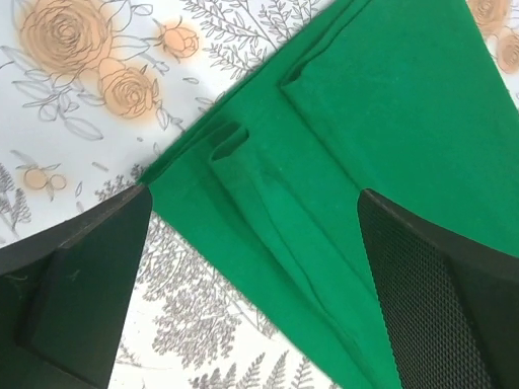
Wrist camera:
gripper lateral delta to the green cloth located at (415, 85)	right 11 cm
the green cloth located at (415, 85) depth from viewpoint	26 cm
